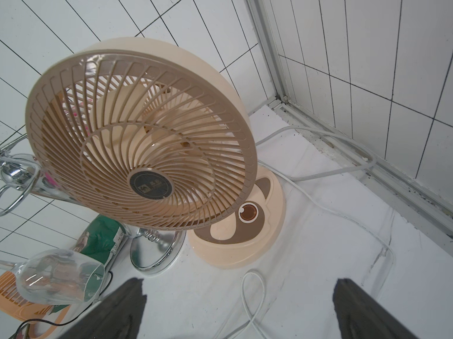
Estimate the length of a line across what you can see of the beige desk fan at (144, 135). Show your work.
Physical size: about 31.8 cm
Edges: (69, 57), (259, 255)
Size in the image = sqrt((259 - 69)^2 + (255 - 57)^2) = 274 px
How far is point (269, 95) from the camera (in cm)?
60.2
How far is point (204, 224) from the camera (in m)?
0.294
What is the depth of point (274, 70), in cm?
53.8
